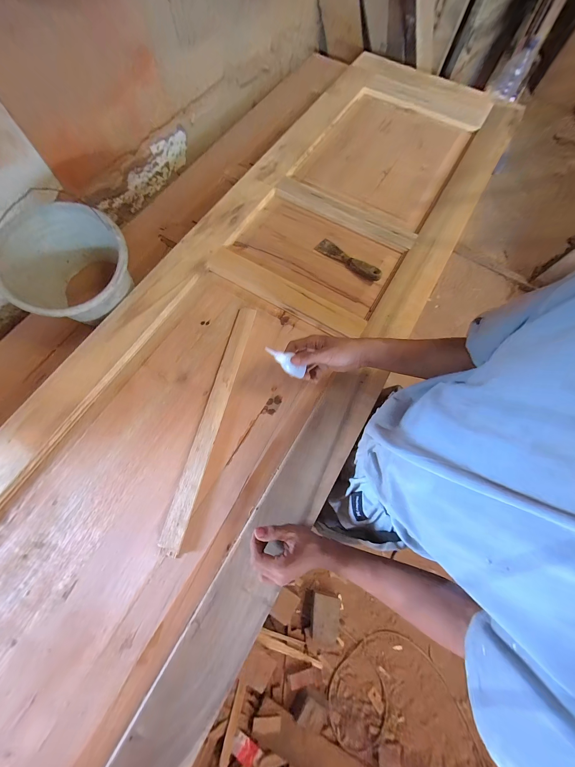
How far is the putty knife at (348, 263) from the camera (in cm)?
62.8
